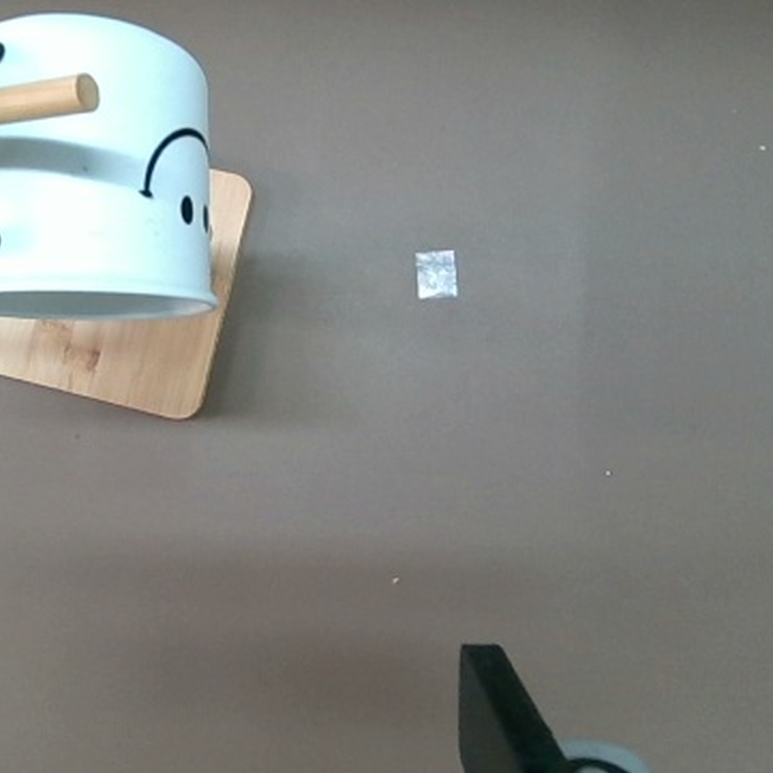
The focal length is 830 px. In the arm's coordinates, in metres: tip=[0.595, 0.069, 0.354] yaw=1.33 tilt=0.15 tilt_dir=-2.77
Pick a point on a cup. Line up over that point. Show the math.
Cup: at (73, 217)
Spot straight below the gripper: (308, 473)
Offset right in the picture ≈ -0.054 m
Offset up in the picture ≈ 0.106 m
Picture right, in the arm's axes = (cos(yaw), sin(yaw)) = (cos(1.33), sin(1.33)) = (0.238, 0.971)
Picture up, in the arm's axes = (-sin(yaw), cos(yaw)) = (-0.971, 0.238)
Move = offset right × picture right + offset up × picture up = -0.054 × (0.238, 0.971) + 0.106 × (-0.971, 0.238) = (-0.116, -0.027) m
New position = tip + move = (0.595, 0.069) + (-0.116, -0.027) = (0.479, 0.042) m
Length of the move = √((-0.116)² + (-0.027)²) = 0.119 m
Lined up to begin with (within 0.02 m)? 0.119 ≥ 0.02, so no
